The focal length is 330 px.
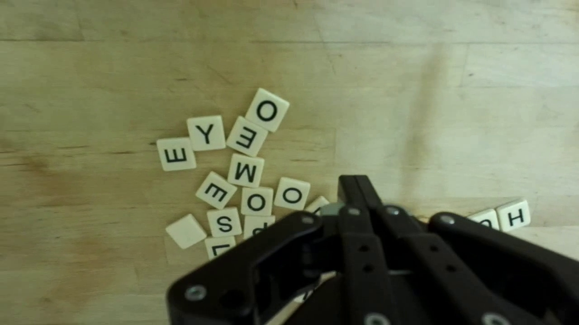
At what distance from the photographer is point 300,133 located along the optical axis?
0.623 feet

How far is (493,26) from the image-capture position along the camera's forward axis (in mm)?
174

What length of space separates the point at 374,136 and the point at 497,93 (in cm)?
7.2

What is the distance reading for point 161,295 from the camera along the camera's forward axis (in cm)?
22.8

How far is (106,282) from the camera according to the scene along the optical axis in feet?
0.73

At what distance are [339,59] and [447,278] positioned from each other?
0.13 m

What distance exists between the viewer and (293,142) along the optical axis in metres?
0.19

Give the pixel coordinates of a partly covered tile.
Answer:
[487, 219]

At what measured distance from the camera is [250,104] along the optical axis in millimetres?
182

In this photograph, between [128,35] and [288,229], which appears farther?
[128,35]

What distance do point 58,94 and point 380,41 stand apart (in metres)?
0.17

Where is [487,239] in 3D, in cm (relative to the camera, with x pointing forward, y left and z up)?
(10.8, -6.4, -2.5)

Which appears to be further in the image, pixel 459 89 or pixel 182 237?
pixel 182 237

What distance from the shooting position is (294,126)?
0.617ft

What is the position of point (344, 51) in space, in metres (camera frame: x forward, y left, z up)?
(0.175, -0.028, 0.059)

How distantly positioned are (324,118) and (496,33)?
100mm

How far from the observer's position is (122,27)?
0.543ft

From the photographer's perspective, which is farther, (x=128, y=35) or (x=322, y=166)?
(x=322, y=166)
